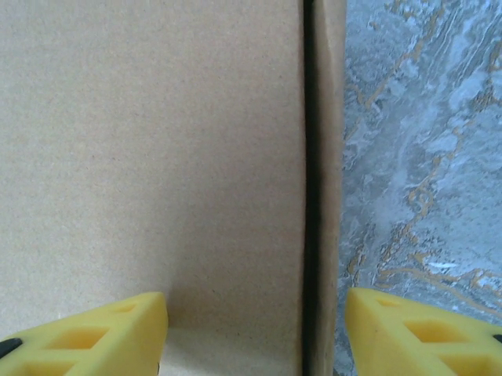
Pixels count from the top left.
Suppose a light puff of air blows the edge strip located at (334,157) slightly toward the camera's right. Do the edge strip located at (334,157) and the lid located at (157,157) end up closer together or further apart? further apart
If the gripper is at the image centre, which way, right or left, must it move in the image to reach the lid located at (157,157)? left
